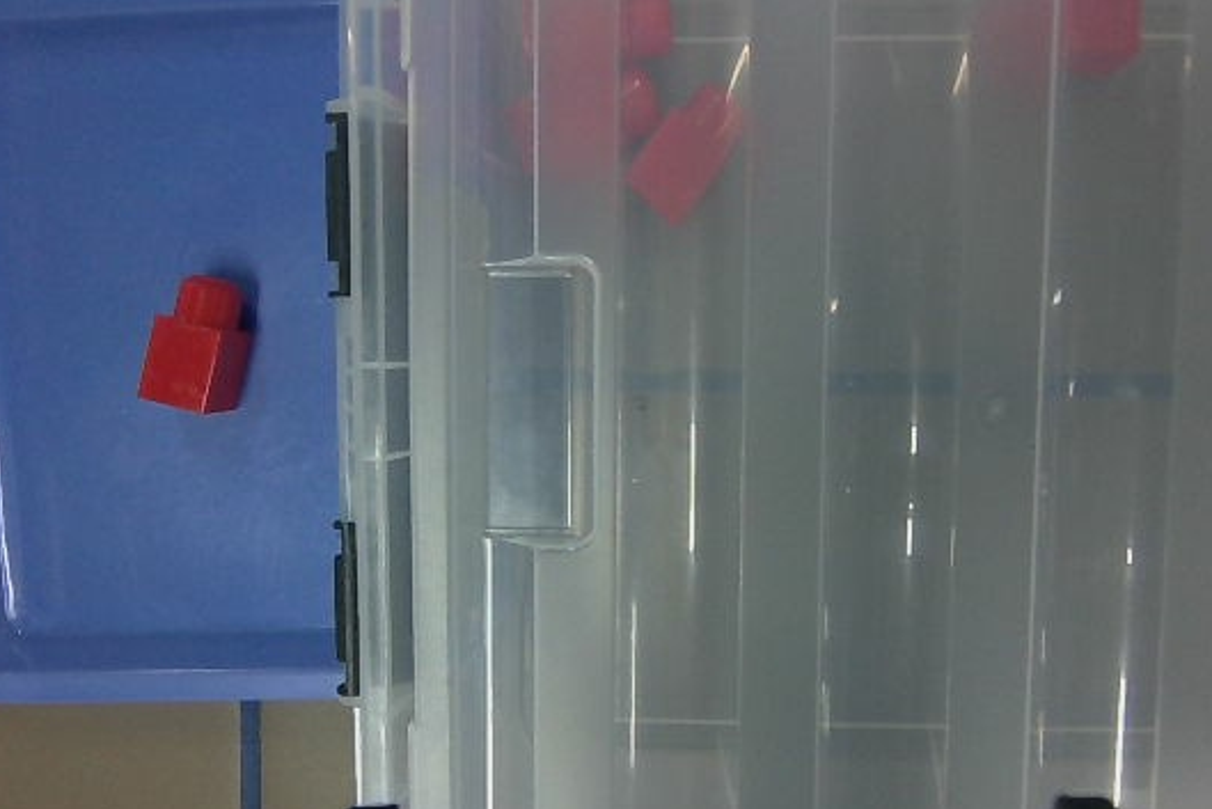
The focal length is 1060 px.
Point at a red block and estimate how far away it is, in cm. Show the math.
Location: (198, 356)
Edges: (185, 408), (215, 278)
Apparent size = √((215 - 185)² + (408 - 278)²) = 133 px
True size ≈ 5.8 cm
Depth = focal length × true size / apparent size = 1060 × 5.8 / 133 = 46.2 cm
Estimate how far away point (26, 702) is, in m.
0.482
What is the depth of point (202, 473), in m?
0.489
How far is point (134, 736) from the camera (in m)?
0.502
